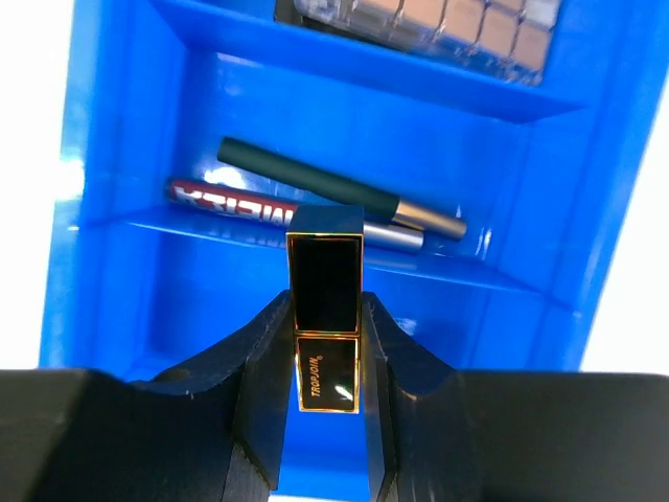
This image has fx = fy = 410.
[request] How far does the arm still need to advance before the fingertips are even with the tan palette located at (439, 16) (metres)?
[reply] 0.117 m
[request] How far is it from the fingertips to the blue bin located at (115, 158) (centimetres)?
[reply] 9.1 cm
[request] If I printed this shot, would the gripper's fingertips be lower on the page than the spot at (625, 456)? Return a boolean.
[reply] false
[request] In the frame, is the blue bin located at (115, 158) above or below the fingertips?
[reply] above
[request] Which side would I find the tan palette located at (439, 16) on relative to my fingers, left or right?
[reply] right
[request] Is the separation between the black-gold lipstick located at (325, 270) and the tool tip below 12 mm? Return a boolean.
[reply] false
